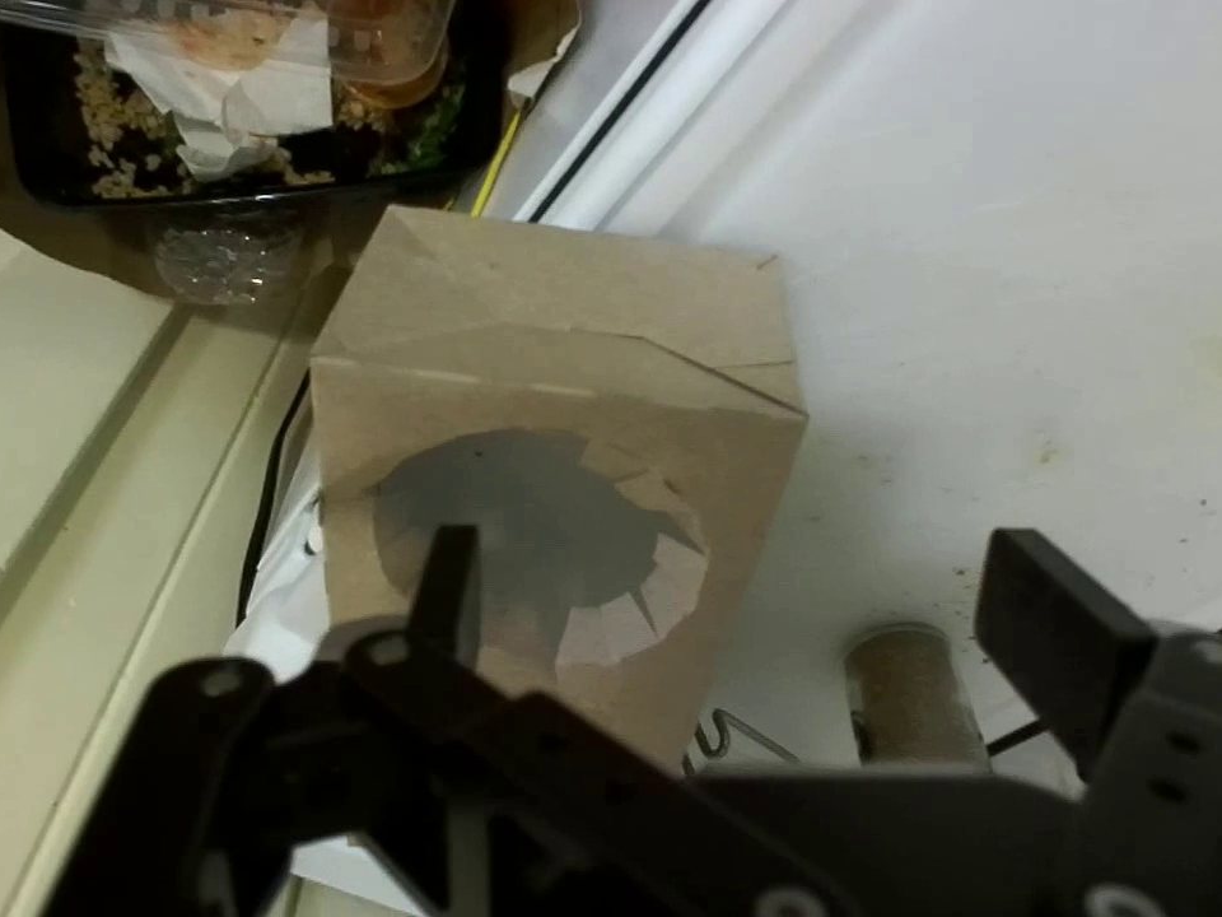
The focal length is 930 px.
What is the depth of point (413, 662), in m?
0.111
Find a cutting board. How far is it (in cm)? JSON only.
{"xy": [1053, 305], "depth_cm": 25.8}
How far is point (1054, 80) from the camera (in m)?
0.220
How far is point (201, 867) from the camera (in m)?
0.083
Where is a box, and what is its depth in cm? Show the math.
Location: (564, 390)
Edge pixels: (312, 401), (769, 527)
Size in the image = √((769 − 312)² + (527 − 401)²) = 474 px
True size ≈ 10.6 cm
Depth = focal length × true size / size in the image = 930 × 10.6 / 474 = 20.8 cm
